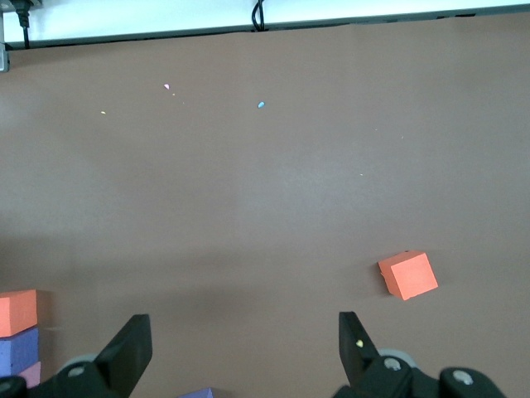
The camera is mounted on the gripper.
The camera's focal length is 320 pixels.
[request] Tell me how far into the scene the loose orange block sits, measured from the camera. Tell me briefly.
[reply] The depth is 512 millimetres.
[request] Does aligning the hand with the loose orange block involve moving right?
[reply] yes
